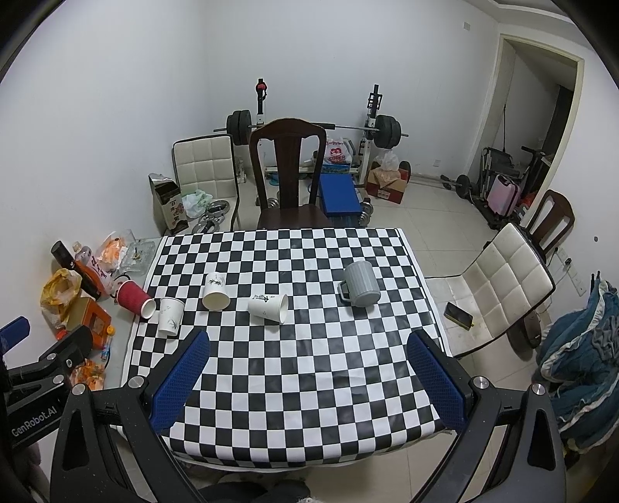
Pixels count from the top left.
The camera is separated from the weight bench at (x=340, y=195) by 1.72 meters.
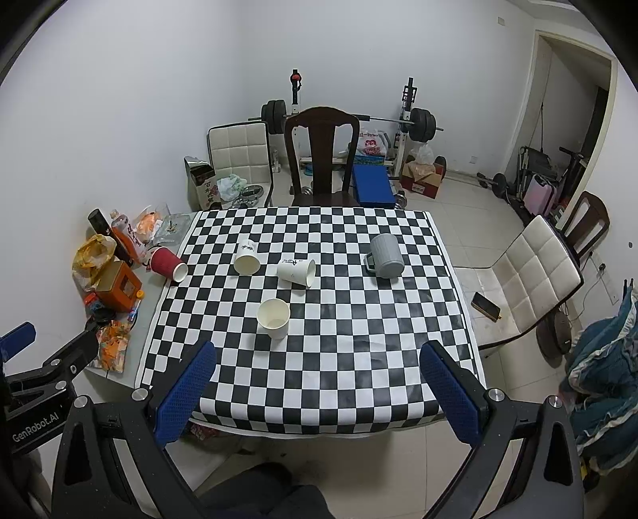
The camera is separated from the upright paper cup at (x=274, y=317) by 0.54 meters.
